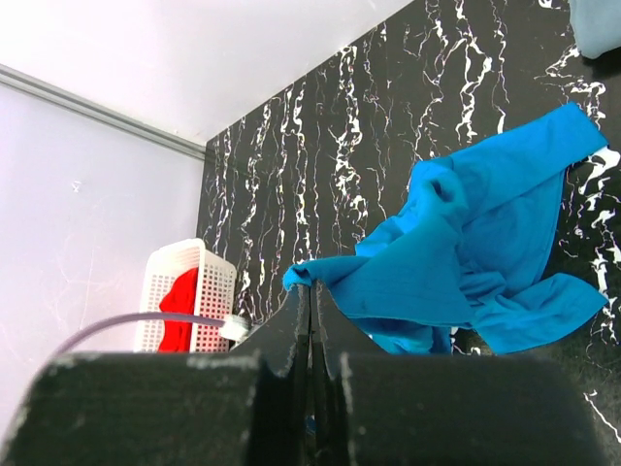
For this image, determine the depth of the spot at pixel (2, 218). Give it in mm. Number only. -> 738
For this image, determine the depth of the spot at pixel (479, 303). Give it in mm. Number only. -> 403
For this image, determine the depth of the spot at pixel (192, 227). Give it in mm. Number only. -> 1000
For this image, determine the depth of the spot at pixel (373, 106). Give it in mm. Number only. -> 624
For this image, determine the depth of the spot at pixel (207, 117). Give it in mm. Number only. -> 938
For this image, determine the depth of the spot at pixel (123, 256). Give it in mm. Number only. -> 890
